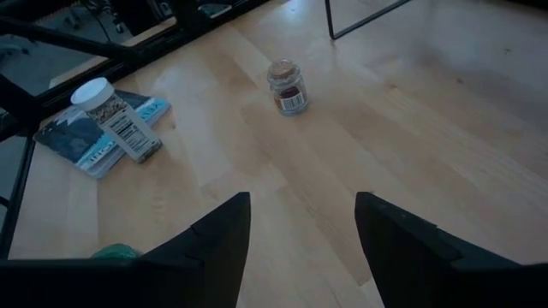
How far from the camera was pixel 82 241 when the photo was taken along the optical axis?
0.318 m

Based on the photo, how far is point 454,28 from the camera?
36.9cm

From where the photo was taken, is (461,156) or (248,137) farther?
(248,137)

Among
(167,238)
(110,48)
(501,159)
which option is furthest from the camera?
(110,48)

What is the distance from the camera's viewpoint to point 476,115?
27.7 centimetres

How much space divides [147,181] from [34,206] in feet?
0.595

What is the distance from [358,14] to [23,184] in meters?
0.596

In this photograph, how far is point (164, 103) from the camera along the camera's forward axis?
0.438 m

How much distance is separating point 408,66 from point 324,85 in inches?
4.16

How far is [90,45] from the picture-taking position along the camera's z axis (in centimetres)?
50.9

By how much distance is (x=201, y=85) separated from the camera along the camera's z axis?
45.5 centimetres

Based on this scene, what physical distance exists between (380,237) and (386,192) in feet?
0.604

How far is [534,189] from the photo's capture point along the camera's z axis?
22.1cm

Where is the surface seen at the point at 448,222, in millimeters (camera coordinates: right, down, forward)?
(139, 55, 223)

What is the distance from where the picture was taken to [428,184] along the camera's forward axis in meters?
0.247

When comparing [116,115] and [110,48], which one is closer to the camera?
[116,115]

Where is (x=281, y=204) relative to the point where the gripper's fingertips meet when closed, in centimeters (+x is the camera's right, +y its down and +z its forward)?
(-0.6, 3.1, 16.8)

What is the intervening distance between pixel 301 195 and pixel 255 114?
0.476 feet

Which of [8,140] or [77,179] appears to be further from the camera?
[8,140]

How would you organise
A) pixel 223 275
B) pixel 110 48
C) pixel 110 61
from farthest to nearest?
pixel 110 61
pixel 110 48
pixel 223 275

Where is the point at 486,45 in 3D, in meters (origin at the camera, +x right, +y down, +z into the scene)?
(0.254, -0.132, 0.333)

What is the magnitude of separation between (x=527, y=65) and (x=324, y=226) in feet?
0.932

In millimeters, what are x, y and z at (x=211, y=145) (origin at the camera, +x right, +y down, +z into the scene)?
(-85, -12, 359)

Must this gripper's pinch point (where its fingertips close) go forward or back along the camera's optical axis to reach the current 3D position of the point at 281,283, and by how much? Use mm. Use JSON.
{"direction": "forward", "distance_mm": 121}

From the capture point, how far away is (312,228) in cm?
25.2

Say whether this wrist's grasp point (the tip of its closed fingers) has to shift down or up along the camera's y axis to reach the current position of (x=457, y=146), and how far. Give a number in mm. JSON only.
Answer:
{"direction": "up", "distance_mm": 26}

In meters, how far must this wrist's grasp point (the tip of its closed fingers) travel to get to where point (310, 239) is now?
0.150
